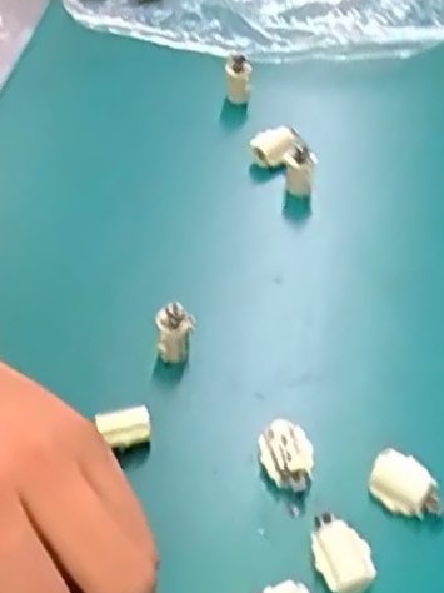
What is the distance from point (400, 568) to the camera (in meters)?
0.357

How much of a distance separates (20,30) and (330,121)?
70.5 centimetres

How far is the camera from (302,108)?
0.695 metres

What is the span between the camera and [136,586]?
0.281 m

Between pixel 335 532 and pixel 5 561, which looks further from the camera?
pixel 335 532

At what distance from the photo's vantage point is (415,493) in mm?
353

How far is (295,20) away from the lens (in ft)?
1.962

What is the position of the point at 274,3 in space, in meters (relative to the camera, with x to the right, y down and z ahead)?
(0.036, -0.203, 0.611)

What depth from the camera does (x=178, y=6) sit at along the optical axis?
1.944ft

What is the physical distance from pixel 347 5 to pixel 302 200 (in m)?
0.198

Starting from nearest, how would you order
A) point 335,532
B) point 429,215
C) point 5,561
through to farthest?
point 5,561, point 335,532, point 429,215

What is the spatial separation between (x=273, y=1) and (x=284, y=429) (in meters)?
0.357

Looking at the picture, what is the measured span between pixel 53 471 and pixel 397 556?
150 mm

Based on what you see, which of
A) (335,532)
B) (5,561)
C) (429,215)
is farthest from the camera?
(429,215)

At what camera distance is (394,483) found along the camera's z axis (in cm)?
35.7

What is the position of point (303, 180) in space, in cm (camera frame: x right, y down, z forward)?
(4.3, -6.1, 47.3)

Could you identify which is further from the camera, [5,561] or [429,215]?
[429,215]

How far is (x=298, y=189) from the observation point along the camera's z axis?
47.6 centimetres

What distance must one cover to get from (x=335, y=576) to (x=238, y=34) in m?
0.355

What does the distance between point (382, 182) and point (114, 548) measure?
15.99 inches

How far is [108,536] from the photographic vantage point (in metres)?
0.283

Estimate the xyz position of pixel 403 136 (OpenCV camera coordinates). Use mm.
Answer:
(127, -112, 626)
